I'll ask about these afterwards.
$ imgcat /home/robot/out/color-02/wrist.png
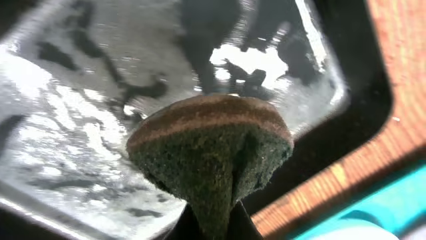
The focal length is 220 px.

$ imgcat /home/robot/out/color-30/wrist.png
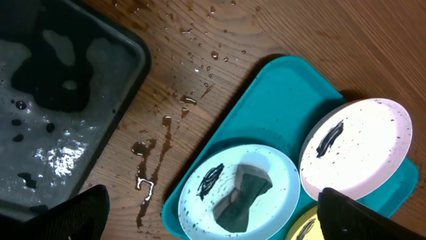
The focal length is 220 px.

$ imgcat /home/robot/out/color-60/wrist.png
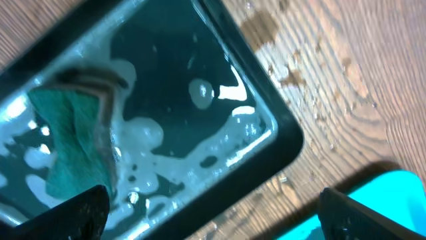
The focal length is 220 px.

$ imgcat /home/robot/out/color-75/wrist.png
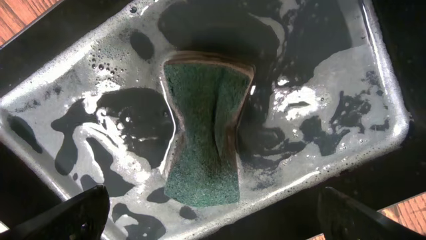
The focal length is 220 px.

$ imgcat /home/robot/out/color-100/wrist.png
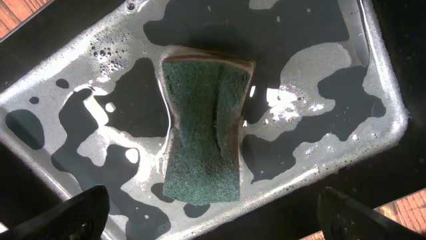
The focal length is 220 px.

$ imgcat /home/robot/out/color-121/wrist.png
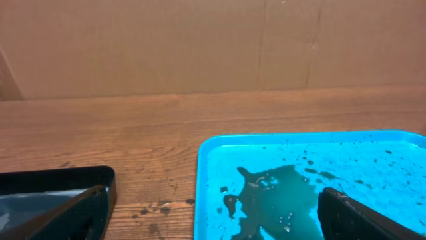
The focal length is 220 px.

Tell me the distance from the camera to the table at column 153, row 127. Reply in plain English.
The camera is 18.2 inches from the table at column 153, row 127.
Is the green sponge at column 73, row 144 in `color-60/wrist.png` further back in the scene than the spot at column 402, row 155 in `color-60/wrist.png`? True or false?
false
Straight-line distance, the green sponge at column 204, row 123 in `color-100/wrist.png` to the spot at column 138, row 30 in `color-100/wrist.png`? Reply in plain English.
roughly 2.8 inches
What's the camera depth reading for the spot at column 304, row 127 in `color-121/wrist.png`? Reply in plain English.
17.7 inches, roughly.
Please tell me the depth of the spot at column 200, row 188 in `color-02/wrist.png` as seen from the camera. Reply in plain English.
The depth is 2.5 inches.
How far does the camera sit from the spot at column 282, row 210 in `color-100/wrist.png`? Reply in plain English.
About 6.4 inches.
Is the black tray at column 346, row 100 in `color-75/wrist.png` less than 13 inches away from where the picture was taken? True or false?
true
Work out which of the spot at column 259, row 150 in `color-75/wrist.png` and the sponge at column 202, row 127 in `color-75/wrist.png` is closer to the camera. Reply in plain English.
The closer one is the sponge at column 202, row 127 in `color-75/wrist.png`.
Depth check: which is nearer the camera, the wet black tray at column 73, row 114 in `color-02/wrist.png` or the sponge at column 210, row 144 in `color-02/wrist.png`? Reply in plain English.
The sponge.
